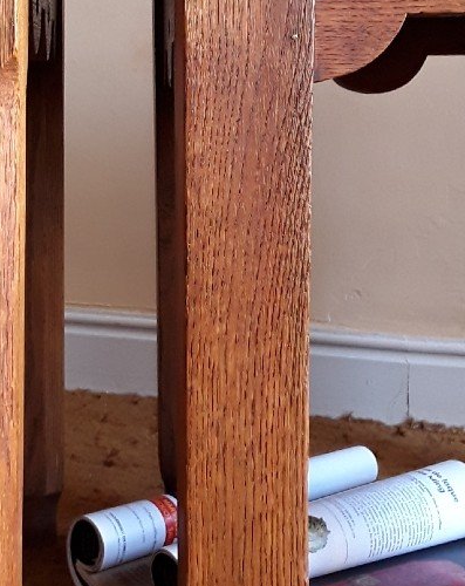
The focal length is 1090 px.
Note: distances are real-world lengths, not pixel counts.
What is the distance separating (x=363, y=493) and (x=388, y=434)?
1.52ft

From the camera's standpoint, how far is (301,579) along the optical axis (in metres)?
0.67

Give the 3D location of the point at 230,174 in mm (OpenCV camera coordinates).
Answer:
(-2, -70, 638)

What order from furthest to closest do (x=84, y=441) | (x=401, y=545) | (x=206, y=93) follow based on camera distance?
(x=84, y=441) → (x=401, y=545) → (x=206, y=93)

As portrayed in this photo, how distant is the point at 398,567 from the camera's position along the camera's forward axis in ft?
3.63

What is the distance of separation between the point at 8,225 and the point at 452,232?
3.55 feet

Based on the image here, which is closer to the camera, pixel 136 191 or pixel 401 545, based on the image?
pixel 401 545

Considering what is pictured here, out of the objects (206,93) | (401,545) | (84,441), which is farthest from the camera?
(84,441)

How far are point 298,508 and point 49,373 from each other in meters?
0.53

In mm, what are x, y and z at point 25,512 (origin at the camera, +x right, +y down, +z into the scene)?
(-220, 233, 1147)

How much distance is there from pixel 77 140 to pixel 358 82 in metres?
0.61

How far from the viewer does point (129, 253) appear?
171 centimetres

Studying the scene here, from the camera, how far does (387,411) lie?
5.42 feet

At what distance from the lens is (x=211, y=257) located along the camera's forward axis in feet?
2.10

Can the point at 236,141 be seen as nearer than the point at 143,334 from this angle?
Yes

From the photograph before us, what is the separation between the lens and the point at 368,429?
161 centimetres

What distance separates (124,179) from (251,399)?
3.55ft

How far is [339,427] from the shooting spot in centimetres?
161

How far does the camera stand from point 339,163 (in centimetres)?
160

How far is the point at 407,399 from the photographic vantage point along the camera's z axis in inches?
64.6

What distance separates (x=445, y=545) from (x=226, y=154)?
67 centimetres

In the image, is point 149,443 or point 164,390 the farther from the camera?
point 149,443

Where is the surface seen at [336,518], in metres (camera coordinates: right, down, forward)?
(0.10, 0.22, 1.08)
